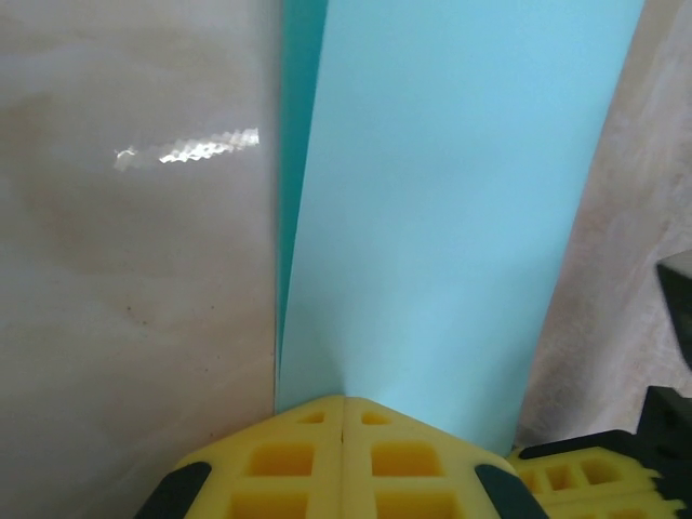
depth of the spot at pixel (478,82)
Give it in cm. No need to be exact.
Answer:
9 cm
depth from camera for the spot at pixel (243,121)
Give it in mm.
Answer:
63 mm
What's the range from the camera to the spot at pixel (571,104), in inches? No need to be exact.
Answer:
4 in
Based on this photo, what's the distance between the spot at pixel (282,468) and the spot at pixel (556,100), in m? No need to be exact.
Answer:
0.11 m
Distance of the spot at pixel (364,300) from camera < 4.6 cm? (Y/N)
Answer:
N
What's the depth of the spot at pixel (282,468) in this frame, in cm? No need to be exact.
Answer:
7 cm
